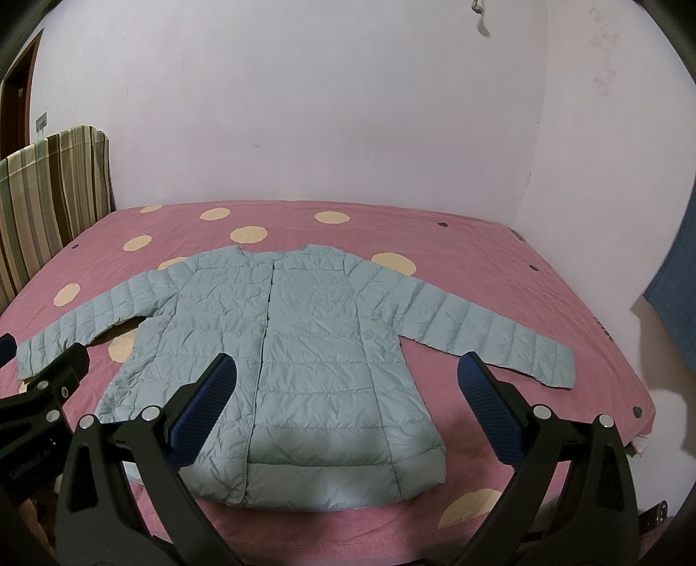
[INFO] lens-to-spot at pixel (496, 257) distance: 0.773 metres
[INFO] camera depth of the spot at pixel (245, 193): 0.944 metres
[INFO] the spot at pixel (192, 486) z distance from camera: 0.197 metres
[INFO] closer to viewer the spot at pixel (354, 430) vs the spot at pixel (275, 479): the spot at pixel (275, 479)
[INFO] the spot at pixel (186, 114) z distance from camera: 0.739 metres
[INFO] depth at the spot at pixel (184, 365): 0.337 metres
